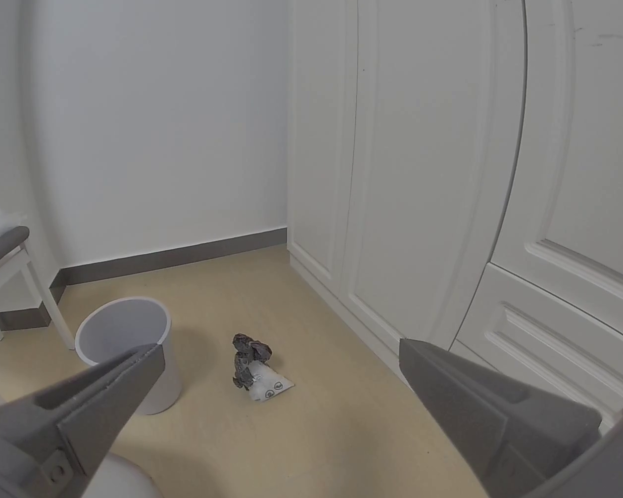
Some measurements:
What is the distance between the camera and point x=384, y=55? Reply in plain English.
Around 47.3 cm.
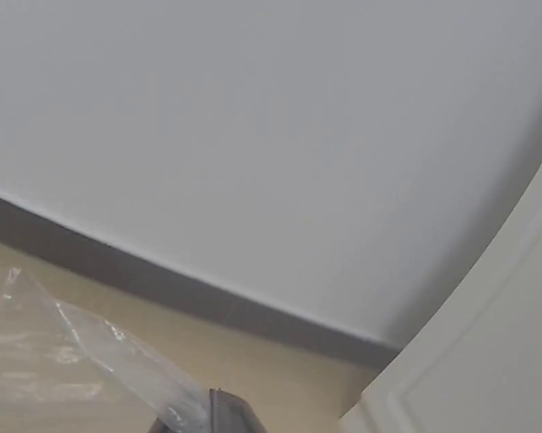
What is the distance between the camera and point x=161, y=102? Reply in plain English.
Around 54.0 cm.
